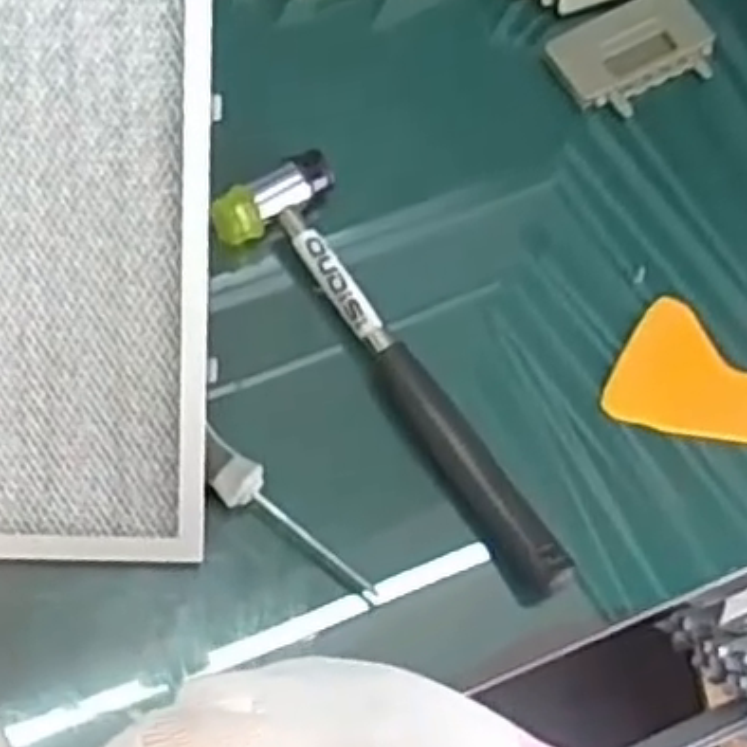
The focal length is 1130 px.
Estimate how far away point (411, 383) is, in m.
0.522
